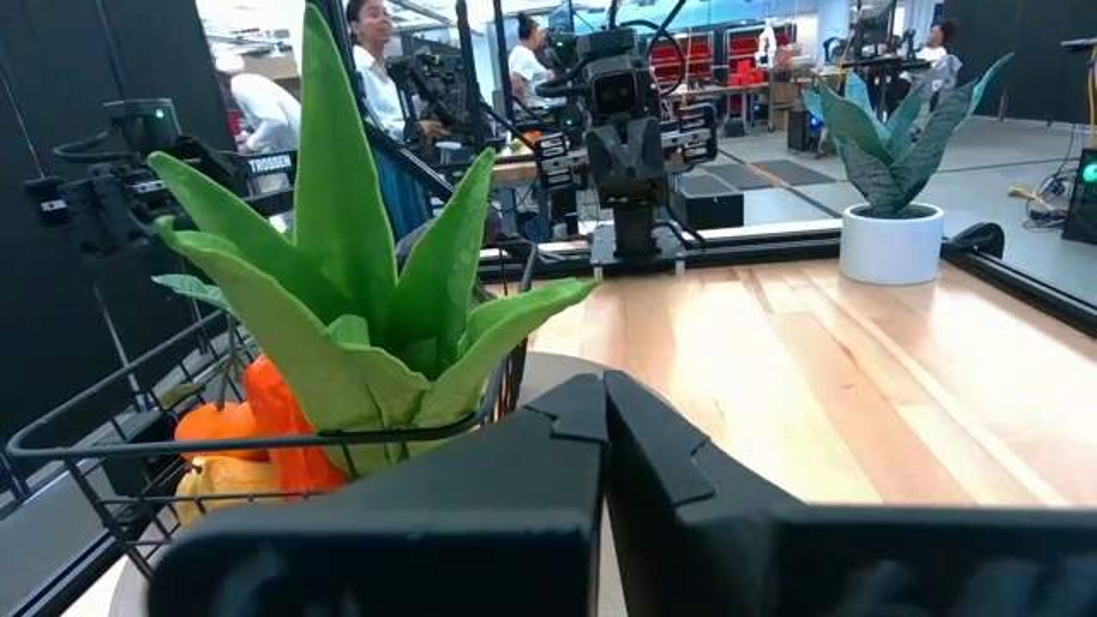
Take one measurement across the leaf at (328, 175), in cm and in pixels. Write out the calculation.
Physical span ≈ 2.3 cm
Edges: (298, 183), (374, 163)
Span in pixels = √((374 - 298)² + (183 - 163)²) = 79 px
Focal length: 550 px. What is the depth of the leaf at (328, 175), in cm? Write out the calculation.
Distance = focal length × physical span / span in pixels = 550 × 2.3 / 79 = 16.0 cm
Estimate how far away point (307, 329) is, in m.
0.15
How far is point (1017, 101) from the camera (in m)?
5.08
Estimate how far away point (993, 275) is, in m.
0.58
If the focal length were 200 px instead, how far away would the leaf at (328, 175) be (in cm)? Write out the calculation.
Distance = focal length × physical span / span in pixels = 200 × 2.3 / 79 = 5.8 cm
